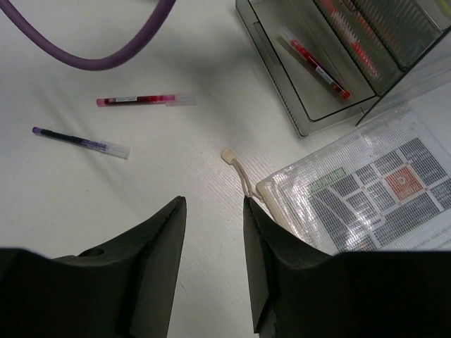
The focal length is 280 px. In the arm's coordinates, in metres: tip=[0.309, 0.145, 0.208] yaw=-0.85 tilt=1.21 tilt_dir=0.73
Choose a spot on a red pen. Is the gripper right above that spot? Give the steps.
Red pen: at (287, 35)
Spot straight below the gripper: (224, 236)
Gap right in the picture ≈ 0.092 m
Gap up in the picture ≈ 0.292 m
Picture right, in the arm's axes = (cos(yaw), sin(yaw)) = (cos(-0.85), sin(-0.85)) = (0.660, -0.751)
Picture up, in the arm's axes = (-sin(yaw), cos(yaw)) = (0.751, 0.660)
Move = gap right × picture right + gap up × picture up = 0.092 × (0.660, -0.751) + 0.292 × (0.751, 0.660) = (0.280, 0.124) m
New position = tip + move = (0.309, 0.145) + (0.280, 0.124) = (0.589, 0.269) m
Distance to move = √(0.280² + 0.124²) = 0.306 m
Lined up (within 0.02 m)? 0.306 ≥ 0.02, so no
